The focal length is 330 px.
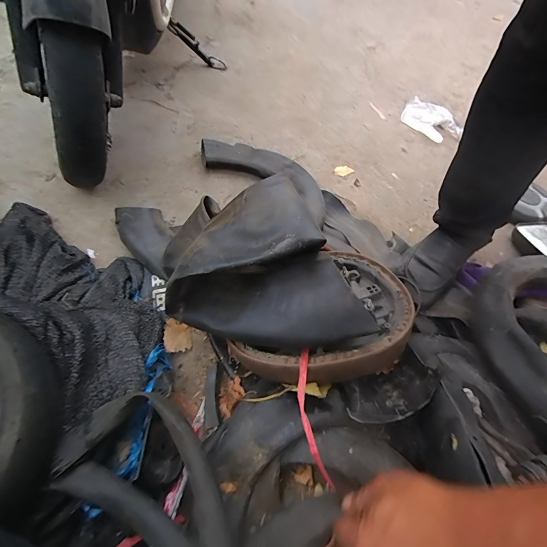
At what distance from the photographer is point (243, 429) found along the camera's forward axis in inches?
17.21

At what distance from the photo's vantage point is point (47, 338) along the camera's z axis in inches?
17.94

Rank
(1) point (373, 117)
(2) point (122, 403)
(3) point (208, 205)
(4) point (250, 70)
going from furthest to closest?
(4) point (250, 70)
(1) point (373, 117)
(3) point (208, 205)
(2) point (122, 403)

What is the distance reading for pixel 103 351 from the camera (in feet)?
1.605

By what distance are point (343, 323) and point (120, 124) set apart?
752 mm

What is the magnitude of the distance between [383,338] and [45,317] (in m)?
0.481

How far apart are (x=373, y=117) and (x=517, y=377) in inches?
31.03

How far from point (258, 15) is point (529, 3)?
1192 mm

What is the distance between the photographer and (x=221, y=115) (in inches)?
36.04

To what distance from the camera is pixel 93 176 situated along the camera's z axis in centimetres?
63.1

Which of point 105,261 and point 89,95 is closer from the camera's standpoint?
point 89,95

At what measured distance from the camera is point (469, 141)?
0.519 m

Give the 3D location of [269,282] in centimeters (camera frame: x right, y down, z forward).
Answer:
(-0.6, 1.2, 45.7)

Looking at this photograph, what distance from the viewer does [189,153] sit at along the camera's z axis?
0.818m

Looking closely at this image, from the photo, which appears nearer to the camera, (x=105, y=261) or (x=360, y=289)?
(x=360, y=289)

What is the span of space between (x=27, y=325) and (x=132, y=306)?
0.143m

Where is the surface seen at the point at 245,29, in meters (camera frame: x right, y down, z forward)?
(-0.102, -0.891, 1.210)

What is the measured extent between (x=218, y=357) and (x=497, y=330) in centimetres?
42.1

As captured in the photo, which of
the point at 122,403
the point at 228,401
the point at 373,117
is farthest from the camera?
the point at 373,117

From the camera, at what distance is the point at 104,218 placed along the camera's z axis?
2.277 feet

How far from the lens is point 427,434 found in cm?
44.7

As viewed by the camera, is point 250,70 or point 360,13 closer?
point 250,70

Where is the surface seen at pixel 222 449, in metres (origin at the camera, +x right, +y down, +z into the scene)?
(-0.065, 0.225, 0.425)
